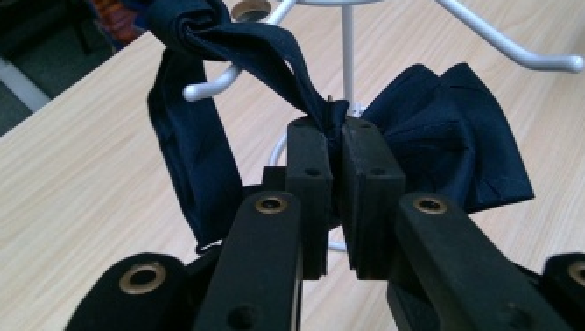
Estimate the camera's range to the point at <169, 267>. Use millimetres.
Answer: 65 millimetres
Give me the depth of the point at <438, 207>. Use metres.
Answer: 0.076 metres
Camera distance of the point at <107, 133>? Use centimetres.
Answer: 37.1 centimetres
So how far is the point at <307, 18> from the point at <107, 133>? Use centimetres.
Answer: 25.1 centimetres
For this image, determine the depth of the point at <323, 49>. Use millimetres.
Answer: 406 millimetres
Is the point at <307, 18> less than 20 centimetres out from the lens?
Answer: no
